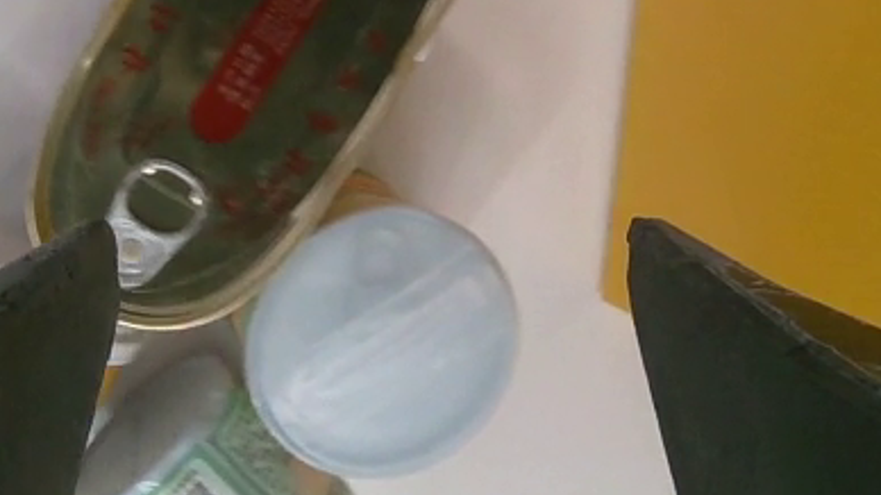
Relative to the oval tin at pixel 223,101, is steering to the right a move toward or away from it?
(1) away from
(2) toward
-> 1
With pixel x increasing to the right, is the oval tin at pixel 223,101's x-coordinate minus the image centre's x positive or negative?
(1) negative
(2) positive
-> 1
